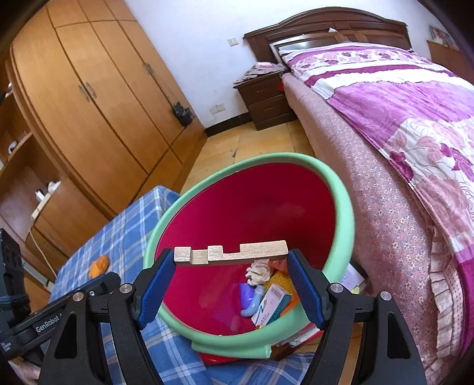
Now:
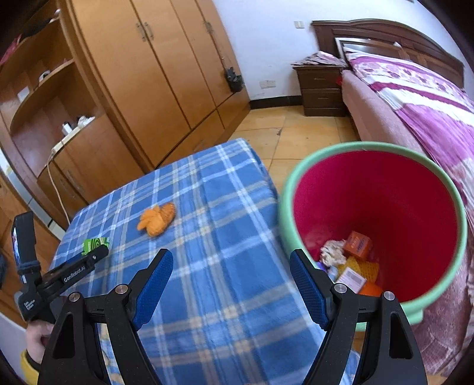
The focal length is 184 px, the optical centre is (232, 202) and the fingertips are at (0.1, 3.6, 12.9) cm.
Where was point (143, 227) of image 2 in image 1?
[91, 276]
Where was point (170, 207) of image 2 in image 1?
[103, 259]
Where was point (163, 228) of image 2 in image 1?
[100, 274]
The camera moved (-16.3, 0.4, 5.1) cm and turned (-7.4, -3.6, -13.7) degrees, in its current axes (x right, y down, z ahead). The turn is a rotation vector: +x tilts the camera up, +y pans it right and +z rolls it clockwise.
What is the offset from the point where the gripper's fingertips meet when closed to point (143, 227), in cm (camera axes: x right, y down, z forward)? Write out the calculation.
Match in image 1: (91, 276)
Lens distortion: too large to triangulate
Depth by eye ≈ 26.1 cm
Right of the camera ≈ -13.9 cm
Down from the camera ≈ 3.8 cm
From the fingertips = (right, down, depth) − fingertips = (-13.9, 3.8, 26.1) − (0.1, 3.6, 12.9) = (-14.0, 0.2, 13.2) cm
Would closing now pinch that exact spot? no
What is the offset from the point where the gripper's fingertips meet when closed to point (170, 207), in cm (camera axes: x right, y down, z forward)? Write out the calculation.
Match in image 1: (103, 259)
Lens distortion: too large to triangulate
Depth by eye ≈ 26.0 cm
Right of the camera ≈ -9.2 cm
Down from the camera ≈ 0.7 cm
From the fingertips = (right, down, depth) − fingertips = (-9.2, 0.7, 26.0) − (0.1, 3.6, 12.9) = (-9.3, -2.9, 13.1) cm
Would closing now pinch that exact spot? no
